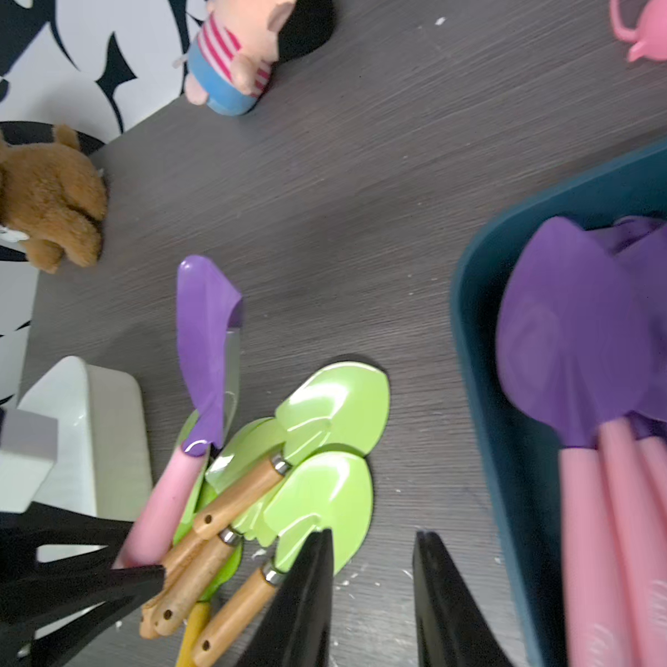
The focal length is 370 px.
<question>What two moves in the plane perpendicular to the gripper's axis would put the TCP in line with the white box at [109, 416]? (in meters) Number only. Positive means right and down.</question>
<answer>(-0.271, 0.144)</answer>
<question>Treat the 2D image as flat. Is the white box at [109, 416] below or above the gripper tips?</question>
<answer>above</answer>
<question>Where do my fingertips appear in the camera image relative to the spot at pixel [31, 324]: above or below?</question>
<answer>below</answer>
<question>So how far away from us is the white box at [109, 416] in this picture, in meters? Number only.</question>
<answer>0.372</answer>
